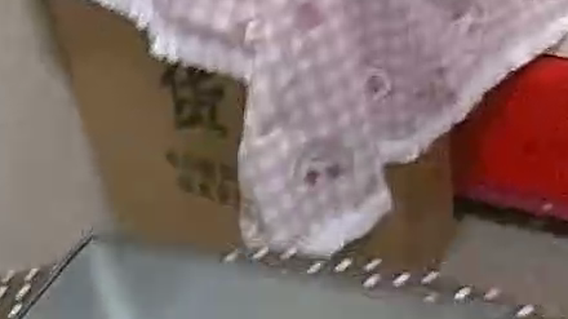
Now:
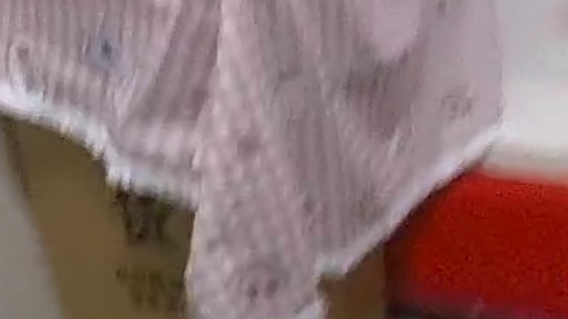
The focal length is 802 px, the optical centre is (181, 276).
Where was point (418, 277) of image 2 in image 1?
[488, 170]
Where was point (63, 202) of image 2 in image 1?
[107, 80]
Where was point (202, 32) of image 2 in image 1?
out of view
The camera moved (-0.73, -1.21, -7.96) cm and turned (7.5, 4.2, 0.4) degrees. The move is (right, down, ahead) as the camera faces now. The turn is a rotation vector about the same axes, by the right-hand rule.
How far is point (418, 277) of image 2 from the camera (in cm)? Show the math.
In image 1: (488, 170)
Lens distortion: too large to triangulate
Depth by eye ≈ 138.2 cm
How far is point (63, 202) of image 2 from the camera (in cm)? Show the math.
In image 1: (107, 80)
Lens distortion: small
Corrected for the turn = (107, 80) rotated by (-7.5, -4.2, -0.4) degrees = (49, 188)
Shift in x = 49 - 63 = -14 px
Pixels from centre = 49 - 181 = -132 px
Depth = (focal length · move right - pixels from centre · move ahead) / shift = (802 · (-0.73) - (-132) · (-7.96)) / (-14) = (-585.46 - 1050.72) / (-14) = -1636.18 / (-14) = 116.9 cm
